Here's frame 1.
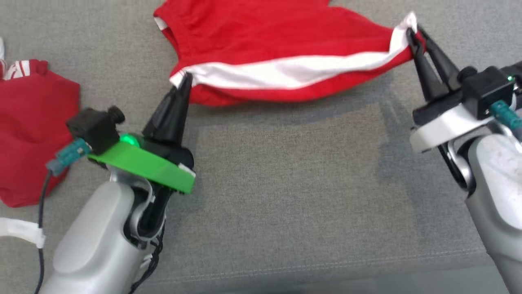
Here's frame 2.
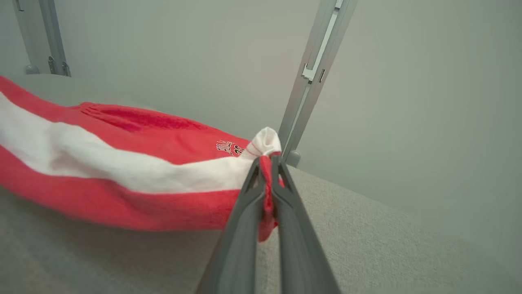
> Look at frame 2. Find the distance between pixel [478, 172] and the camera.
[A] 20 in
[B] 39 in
A
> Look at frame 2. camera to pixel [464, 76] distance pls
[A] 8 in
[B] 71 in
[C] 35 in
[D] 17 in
D
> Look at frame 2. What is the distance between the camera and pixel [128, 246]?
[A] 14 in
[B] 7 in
B
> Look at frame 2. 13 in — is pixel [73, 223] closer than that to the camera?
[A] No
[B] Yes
B
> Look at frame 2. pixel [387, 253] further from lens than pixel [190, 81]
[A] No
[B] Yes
A
